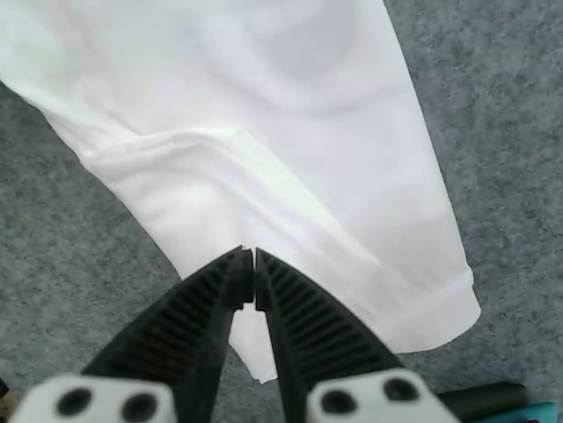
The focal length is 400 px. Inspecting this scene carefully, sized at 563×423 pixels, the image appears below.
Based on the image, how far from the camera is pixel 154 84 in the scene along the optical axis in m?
0.162

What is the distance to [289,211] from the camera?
0.599ft

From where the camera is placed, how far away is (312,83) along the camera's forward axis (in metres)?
0.163

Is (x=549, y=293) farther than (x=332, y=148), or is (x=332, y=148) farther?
(x=549, y=293)

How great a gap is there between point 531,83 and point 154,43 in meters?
0.154

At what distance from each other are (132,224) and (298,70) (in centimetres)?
10.5

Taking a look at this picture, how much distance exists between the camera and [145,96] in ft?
0.538

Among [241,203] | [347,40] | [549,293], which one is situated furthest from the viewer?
[549,293]

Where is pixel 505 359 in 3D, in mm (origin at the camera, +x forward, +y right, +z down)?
(233, 133, 89)

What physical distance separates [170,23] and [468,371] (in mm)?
241

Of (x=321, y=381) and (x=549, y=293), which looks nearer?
(x=321, y=381)

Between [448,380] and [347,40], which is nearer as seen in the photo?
[347,40]

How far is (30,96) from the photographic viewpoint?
0.162 m

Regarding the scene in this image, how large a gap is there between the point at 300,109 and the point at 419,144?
55 millimetres

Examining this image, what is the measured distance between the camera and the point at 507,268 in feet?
0.674

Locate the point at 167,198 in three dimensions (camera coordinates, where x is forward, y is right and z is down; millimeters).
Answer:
(181, -49, -4)

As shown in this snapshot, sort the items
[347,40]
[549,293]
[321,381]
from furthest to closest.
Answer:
[549,293] → [347,40] → [321,381]

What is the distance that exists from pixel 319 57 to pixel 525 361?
21.1 cm

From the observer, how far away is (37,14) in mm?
150

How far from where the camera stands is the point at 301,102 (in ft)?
0.547

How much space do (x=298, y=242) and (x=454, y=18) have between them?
0.367 feet

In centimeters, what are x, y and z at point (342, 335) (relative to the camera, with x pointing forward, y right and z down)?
(9.3, 1.5, 3.0)

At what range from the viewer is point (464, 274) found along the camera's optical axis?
0.677ft
